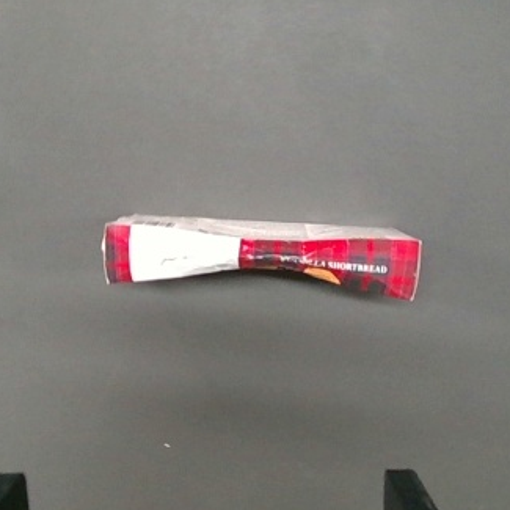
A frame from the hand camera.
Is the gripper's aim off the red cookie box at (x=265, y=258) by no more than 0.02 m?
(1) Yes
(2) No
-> 2
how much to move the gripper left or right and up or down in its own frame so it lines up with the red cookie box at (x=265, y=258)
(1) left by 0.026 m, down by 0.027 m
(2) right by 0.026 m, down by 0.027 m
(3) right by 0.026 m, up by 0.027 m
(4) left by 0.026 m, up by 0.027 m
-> 3
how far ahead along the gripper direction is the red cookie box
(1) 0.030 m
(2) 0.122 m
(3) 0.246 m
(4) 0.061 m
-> 3
